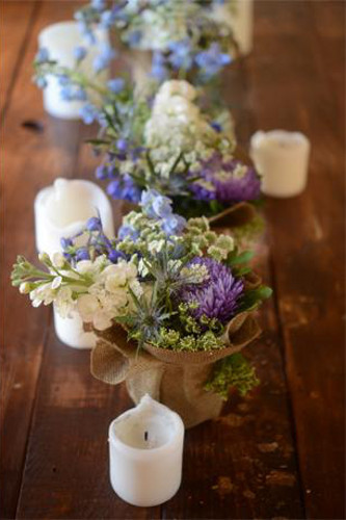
Grasp planning: width of the short white candle at (x=147, y=453)? Tell me briefly.
=> The short white candle at (x=147, y=453) has a width of 0.07 metres.
How wide must the gripper open to fit around the flower arrangement at (x=157, y=303)? Tell me briefly.
=> Side to side, the width of the flower arrangement at (x=157, y=303) is about 0.22 metres.
Okay, and how long is the tall white candle at (x=65, y=224)? Tell me briefly.
=> Measured end to end, the tall white candle at (x=65, y=224) is approximately 0.18 metres.
